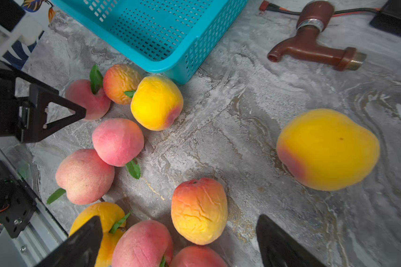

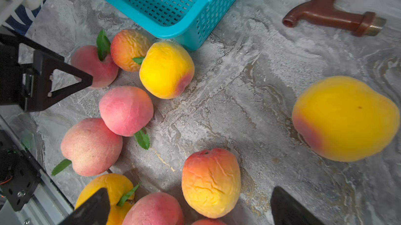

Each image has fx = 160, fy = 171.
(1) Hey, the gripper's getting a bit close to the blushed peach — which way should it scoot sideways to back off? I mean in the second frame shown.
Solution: Right.
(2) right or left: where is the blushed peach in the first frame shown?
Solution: Left.
